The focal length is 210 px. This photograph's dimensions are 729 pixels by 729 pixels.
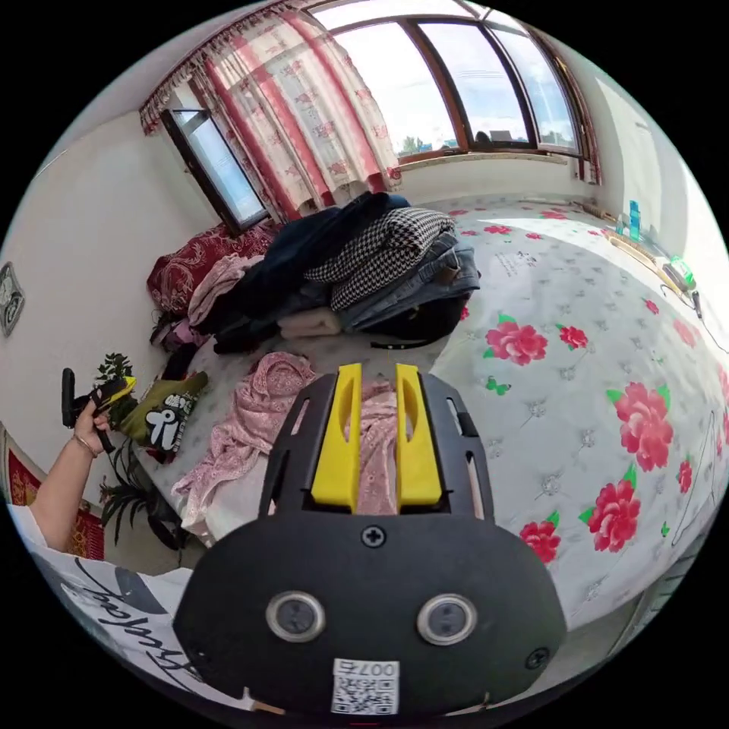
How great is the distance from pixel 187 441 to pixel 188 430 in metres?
0.053

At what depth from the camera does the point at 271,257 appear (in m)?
0.430

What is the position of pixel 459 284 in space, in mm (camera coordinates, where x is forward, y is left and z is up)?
(336, -163, 153)

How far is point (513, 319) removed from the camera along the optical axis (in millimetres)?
428

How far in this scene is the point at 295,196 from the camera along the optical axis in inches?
44.99

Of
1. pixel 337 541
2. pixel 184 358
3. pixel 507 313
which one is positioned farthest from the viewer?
pixel 184 358

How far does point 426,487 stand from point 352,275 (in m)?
0.429

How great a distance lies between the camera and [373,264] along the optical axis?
0.367 metres

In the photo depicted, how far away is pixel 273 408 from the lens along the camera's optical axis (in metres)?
0.503

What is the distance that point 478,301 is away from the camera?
1.642 ft

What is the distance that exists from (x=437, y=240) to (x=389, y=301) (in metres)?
0.152

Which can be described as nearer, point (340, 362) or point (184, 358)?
point (340, 362)

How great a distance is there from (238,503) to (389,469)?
14.03 inches

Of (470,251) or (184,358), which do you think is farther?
(184,358)

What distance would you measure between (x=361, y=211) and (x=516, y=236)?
0.788 m

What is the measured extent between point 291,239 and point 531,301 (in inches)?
24.51

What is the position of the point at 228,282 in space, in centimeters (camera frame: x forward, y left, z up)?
(54.8, 42.9, 27.5)

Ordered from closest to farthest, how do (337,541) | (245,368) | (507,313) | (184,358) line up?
1. (337,541)
2. (507,313)
3. (245,368)
4. (184,358)

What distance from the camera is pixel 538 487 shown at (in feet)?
0.742

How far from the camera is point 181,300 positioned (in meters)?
0.916

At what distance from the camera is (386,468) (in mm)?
328

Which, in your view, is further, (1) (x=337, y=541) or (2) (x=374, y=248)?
(2) (x=374, y=248)

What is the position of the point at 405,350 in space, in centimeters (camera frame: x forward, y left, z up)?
(48.3, -8.9, 4.9)
